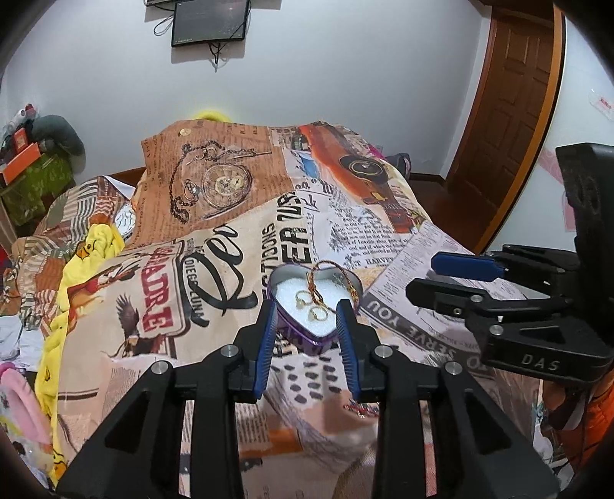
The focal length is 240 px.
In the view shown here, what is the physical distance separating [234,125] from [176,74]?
72.8 cm

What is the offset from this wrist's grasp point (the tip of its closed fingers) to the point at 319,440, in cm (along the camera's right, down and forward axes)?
(1.0, 11.7, 0.9)

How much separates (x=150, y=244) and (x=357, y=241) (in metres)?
0.428

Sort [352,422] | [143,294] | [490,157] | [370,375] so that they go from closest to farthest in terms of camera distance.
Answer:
[370,375]
[352,422]
[143,294]
[490,157]

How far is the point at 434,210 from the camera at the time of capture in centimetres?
168.7

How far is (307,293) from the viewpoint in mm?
247

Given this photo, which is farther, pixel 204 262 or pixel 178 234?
pixel 178 234

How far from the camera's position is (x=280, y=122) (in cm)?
132.0

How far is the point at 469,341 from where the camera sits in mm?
207

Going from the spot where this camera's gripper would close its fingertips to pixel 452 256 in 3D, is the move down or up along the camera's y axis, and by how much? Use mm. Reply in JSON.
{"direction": "up", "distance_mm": 28}

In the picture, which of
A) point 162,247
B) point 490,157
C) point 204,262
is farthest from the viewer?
point 490,157

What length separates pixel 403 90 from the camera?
1336mm

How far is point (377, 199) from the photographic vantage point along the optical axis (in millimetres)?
618

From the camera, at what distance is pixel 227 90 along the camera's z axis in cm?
106.9

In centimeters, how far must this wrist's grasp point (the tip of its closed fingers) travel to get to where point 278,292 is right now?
12.1

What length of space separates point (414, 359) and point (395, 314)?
0.211 ft

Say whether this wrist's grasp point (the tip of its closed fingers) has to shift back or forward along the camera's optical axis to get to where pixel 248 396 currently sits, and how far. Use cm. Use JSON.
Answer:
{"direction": "back", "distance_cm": 6.5}

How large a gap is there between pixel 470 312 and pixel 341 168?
656 mm

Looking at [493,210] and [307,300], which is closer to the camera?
[307,300]

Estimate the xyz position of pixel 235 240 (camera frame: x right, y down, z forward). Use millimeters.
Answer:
(-110, -10, 348)

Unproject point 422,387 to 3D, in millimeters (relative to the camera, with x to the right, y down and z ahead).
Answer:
(39, 47, 62)

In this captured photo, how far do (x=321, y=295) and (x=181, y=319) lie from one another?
0.531 ft

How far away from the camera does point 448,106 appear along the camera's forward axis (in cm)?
149.2

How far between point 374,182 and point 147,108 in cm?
129.8

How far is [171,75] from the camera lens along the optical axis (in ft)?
2.871

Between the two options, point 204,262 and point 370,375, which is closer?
point 370,375

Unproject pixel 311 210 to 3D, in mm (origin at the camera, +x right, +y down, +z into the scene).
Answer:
(7, -65, 408)
